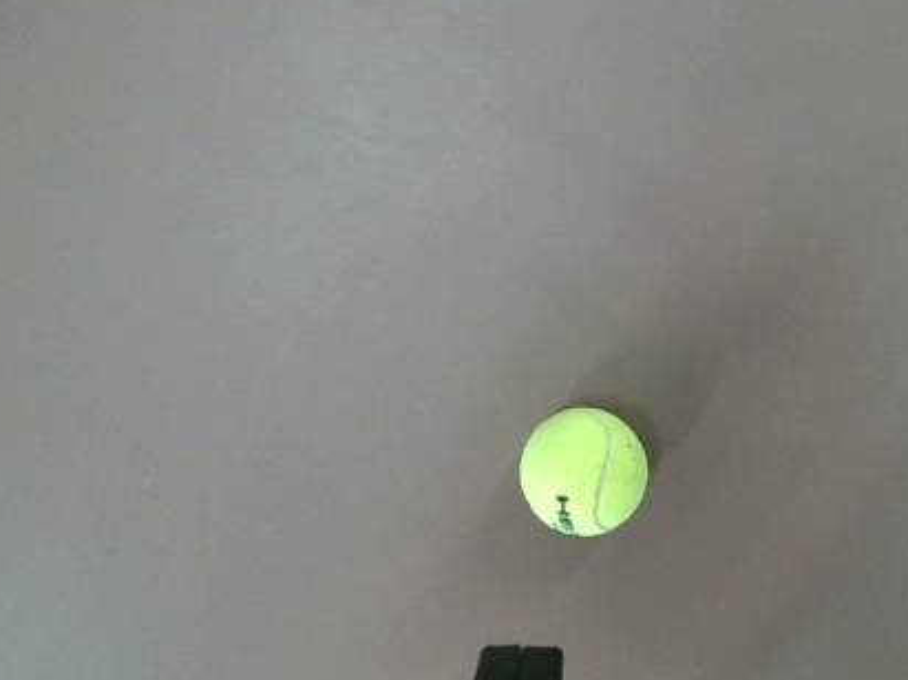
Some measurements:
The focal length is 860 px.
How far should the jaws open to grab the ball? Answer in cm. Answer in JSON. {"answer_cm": 6.6}
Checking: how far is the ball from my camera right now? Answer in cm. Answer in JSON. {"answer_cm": 42.5}
